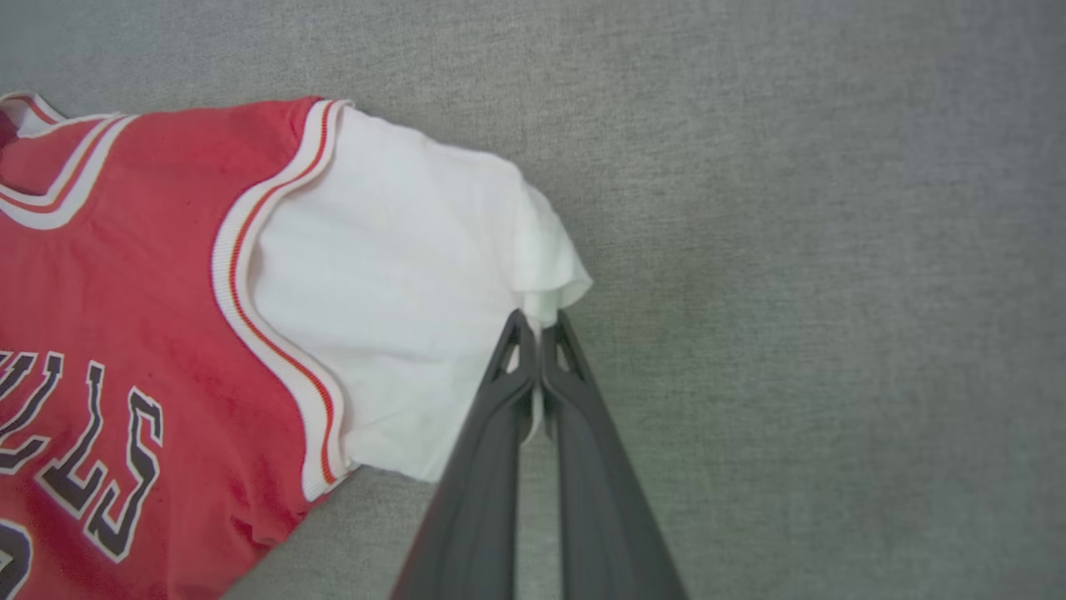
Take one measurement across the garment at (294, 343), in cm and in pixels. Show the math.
True size ≈ 16.3 cm
Endpoints: (294, 101), (294, 526)
Size in pixels = 526 - 101 = 425 px
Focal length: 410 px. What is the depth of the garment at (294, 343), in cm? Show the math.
Depth = focal length × true size / size in pixels = 410 × 16.3 / 425 = 15.7 cm
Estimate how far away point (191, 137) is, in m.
0.153
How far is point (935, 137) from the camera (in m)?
0.126
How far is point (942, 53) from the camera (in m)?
0.127
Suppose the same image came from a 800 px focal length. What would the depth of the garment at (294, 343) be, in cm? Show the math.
Depth = focal length × true size / size in pixels = 800 × 16.3 / 425 = 30.7 cm
